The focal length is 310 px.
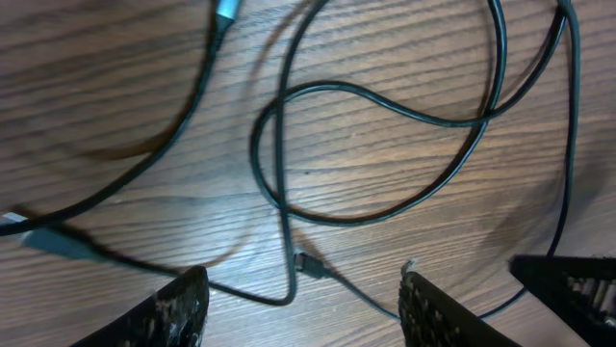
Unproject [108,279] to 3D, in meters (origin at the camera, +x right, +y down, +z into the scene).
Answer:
(-0.119, 0.062, 0.184)

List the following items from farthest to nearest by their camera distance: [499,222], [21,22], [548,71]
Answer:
[499,222] > [548,71] > [21,22]

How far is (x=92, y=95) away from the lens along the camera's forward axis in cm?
14.2

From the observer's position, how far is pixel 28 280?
0.171 meters

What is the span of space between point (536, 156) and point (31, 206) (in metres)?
0.327

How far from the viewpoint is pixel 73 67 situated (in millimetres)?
136

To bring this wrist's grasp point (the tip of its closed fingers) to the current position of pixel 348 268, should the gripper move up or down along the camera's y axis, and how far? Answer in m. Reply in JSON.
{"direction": "down", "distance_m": 0.037}

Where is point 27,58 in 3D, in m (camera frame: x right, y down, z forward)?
(-0.118, -0.049, 0.130)

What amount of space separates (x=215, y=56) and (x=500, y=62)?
0.169 m

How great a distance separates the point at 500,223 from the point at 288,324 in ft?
0.638

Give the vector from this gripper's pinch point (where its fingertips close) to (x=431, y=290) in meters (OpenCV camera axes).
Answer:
(0.032, -0.005, -0.017)

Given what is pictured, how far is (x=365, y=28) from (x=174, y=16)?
9.3cm

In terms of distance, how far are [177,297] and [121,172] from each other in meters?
0.113

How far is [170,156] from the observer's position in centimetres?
16.4

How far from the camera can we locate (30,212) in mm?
156

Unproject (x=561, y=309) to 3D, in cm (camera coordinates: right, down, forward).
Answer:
(17.5, 9.4, 21.5)

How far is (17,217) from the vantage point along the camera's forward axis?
15.5 centimetres

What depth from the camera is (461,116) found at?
8.01 inches

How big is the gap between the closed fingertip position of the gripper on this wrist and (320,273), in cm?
13.3

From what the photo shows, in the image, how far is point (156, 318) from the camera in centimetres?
6.4

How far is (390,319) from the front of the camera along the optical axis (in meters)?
0.276

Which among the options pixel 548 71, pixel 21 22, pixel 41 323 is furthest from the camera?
pixel 548 71

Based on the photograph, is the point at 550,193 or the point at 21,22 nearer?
the point at 21,22

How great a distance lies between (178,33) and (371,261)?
0.638 ft

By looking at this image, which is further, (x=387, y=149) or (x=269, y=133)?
(x=387, y=149)

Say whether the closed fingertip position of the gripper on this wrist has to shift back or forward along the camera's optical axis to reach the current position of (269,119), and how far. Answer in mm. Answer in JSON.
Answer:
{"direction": "forward", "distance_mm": 74}

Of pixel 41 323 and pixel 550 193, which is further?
pixel 550 193
